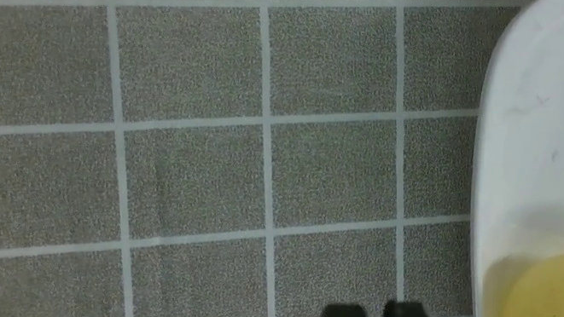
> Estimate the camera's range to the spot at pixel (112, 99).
about 25.5 cm
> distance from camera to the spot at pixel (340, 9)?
about 26.4 cm
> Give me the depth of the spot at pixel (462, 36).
about 27.3 cm
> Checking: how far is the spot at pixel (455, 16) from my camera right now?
about 27.1 cm
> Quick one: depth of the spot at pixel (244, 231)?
about 26.9 cm
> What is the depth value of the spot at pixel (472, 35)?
about 27.3 cm
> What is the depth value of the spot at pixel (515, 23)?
about 24.7 cm
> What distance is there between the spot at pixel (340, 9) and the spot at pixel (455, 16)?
about 4.3 cm
